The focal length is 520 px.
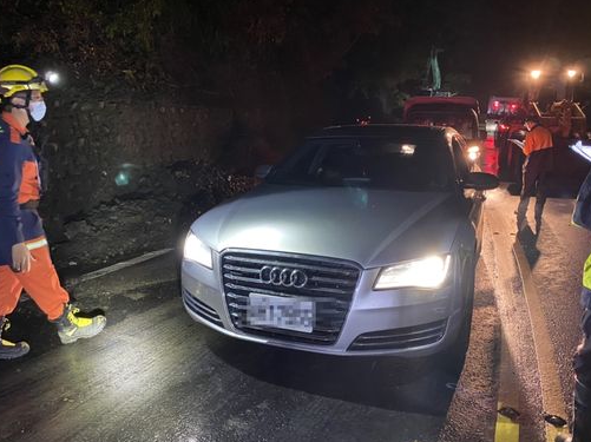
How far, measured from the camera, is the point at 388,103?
93.3 feet

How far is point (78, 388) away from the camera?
3.35 meters

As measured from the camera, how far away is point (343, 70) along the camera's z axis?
25.1 meters

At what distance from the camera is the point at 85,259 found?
6144mm

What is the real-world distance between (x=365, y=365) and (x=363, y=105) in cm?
2323

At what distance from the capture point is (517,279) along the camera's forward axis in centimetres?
584

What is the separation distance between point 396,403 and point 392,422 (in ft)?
0.69

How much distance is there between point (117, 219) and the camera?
23.3 ft

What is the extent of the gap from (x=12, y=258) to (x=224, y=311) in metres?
1.46

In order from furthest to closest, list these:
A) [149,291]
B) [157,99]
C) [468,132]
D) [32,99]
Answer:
[468,132] → [157,99] → [149,291] → [32,99]

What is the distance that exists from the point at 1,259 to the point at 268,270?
1827 millimetres

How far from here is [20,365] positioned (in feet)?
11.9

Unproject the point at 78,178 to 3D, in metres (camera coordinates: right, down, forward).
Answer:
(-3.02, -0.59, 7.15)

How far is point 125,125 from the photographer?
8212mm

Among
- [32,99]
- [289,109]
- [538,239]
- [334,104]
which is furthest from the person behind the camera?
[334,104]

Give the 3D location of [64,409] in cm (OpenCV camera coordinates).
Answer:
(-141, 115, 312)

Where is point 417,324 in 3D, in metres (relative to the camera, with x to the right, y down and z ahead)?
(0.76, 0.65, 3.26)

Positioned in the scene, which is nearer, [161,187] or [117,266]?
[117,266]

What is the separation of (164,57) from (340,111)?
14.0 meters

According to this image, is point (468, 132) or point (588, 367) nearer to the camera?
point (588, 367)

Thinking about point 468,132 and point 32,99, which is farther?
point 468,132

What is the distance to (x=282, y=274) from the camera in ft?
10.6

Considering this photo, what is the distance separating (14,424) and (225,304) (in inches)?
55.5
